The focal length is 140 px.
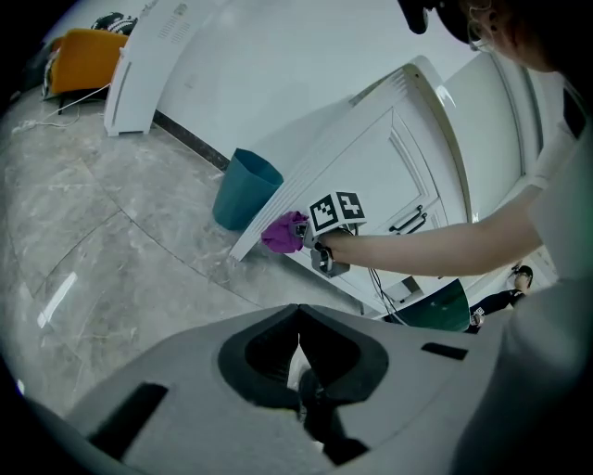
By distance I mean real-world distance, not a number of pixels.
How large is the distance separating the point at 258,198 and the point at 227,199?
0.386 feet

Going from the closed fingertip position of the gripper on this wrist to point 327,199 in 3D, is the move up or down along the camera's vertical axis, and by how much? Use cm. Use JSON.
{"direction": "up", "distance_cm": 11.7}

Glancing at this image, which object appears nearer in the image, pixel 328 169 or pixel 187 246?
pixel 328 169

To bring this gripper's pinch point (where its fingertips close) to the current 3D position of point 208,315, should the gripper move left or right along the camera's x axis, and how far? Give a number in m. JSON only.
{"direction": "left", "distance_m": 0.261}

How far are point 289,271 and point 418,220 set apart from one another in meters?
0.565

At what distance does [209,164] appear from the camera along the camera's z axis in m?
0.723

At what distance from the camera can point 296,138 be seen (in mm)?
634

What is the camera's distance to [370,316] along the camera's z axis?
2.656 ft

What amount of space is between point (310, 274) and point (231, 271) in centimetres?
44.7

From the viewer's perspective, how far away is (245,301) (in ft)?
1.417

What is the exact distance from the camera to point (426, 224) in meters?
0.355

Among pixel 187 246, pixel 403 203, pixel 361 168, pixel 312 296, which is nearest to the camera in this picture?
pixel 361 168

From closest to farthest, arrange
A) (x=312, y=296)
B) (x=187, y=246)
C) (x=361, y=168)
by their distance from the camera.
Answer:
1. (x=361, y=168)
2. (x=187, y=246)
3. (x=312, y=296)

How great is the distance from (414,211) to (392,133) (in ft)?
0.749

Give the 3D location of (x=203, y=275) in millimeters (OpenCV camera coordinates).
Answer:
(-297, 118, 387)

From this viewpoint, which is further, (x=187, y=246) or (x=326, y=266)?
(x=187, y=246)

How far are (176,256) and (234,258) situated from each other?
20.6 centimetres

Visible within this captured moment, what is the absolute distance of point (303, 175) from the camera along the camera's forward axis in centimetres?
30.9

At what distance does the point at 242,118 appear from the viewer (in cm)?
57.8

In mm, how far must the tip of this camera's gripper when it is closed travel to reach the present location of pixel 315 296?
636

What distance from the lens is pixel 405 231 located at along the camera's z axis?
0.371 metres

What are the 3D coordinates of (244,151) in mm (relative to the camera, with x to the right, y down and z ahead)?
(-205, -334, 471)

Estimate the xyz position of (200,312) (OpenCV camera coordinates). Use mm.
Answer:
(-270, 209, 319)

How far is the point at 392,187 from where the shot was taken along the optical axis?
12.15 inches

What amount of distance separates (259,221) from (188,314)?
33.2 cm

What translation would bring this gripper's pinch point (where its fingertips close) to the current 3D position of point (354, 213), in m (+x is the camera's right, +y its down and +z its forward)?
(0.089, -0.094, 0.116)

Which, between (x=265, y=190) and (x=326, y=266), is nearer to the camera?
(x=326, y=266)
